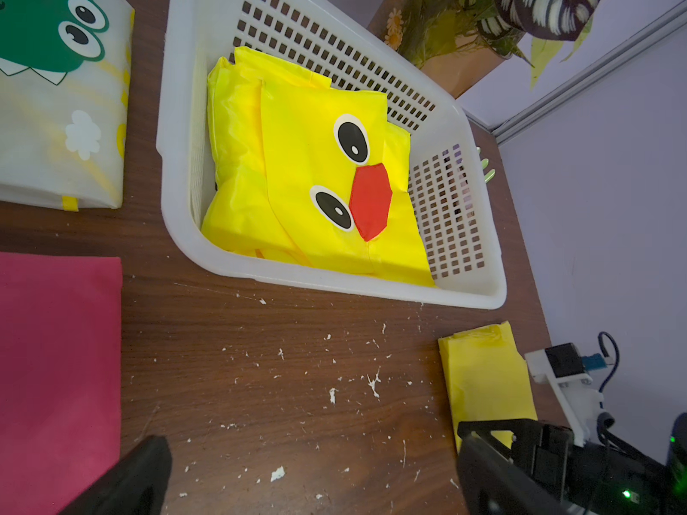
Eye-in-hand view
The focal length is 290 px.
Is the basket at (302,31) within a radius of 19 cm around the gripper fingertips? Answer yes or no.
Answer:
no
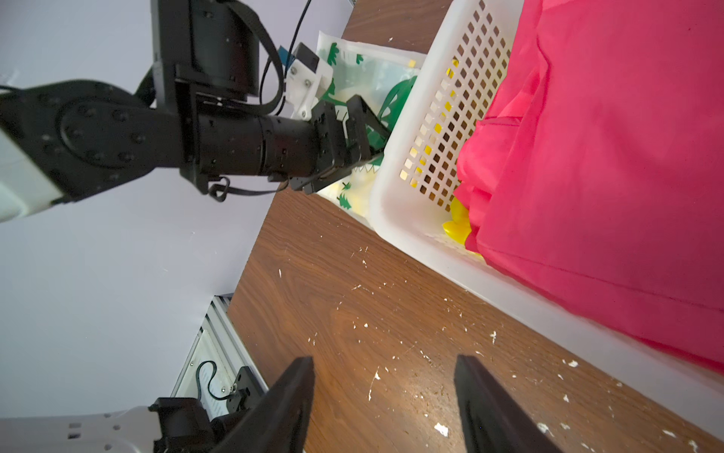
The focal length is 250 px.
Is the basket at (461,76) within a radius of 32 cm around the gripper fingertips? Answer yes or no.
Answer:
yes
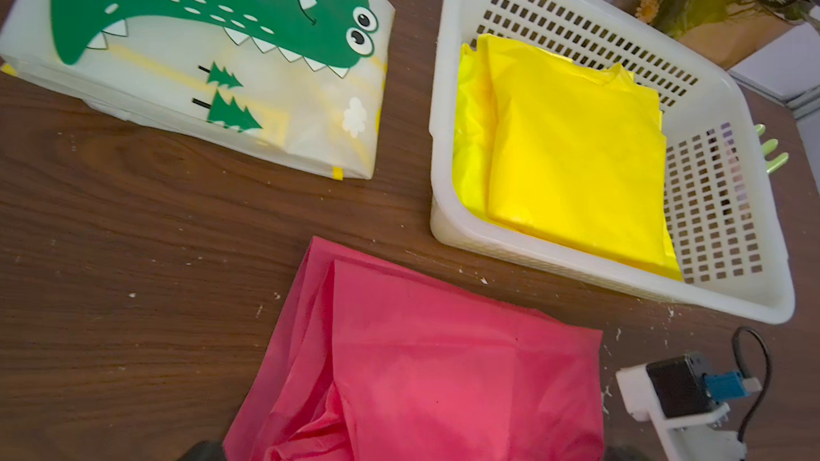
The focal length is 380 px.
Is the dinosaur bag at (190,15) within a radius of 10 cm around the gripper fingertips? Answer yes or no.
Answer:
no
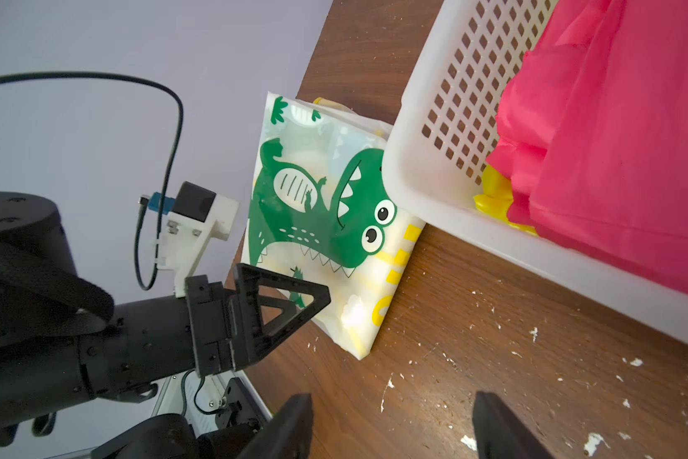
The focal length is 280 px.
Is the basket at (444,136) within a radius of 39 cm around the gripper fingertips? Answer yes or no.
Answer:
yes
